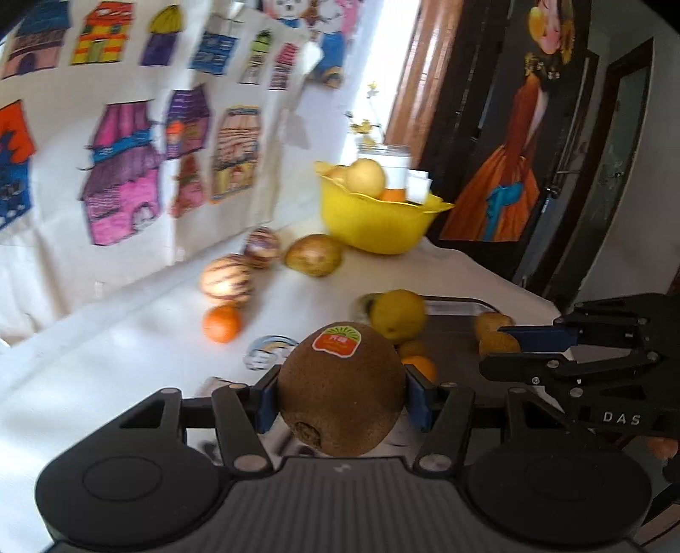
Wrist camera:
<question>If a torch held at the camera lights two identical objects, which ends up lit more weakly, the pale pear at pixel (366, 179) or the kiwi at pixel (342, 389)? Format: JSON</question>
<answer>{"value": "the pale pear"}</answer>
<question>If this photo were flipped upside down, would the pale pear at pixel (366, 179) appear above the kiwi at pixel (342, 389)? Format: JSON</question>
<answer>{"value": "no"}</answer>
<question>If the kiwi at pixel (342, 389) and the pale pear at pixel (366, 179) were towed in a line straight toward the camera, would the kiwi at pixel (342, 389) be in front? Format: JSON</question>
<answer>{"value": "yes"}</answer>
